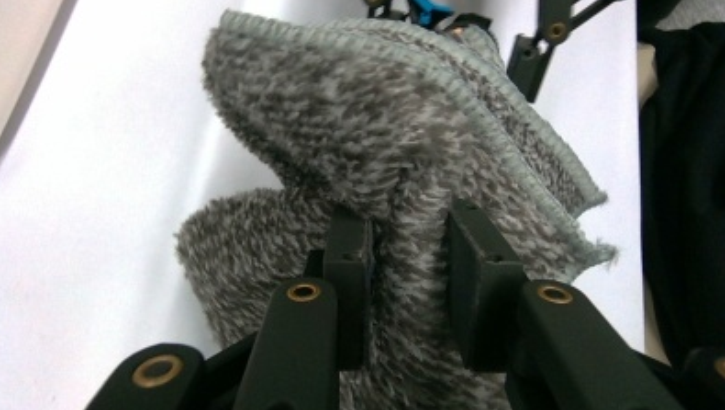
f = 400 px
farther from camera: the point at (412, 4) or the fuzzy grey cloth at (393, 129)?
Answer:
Of the point at (412, 4) and the fuzzy grey cloth at (393, 129), the one farther from the camera is the point at (412, 4).
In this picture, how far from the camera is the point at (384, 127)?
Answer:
The distance from the camera to the point at (384, 127) is 8.9 centimeters.
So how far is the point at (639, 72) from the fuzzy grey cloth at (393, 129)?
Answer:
The vector from the point at (639, 72) to the fuzzy grey cloth at (393, 129) has a length of 33.5 centimeters.
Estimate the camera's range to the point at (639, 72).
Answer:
Looking through the camera, the point at (639, 72) is about 32.2 centimeters away.
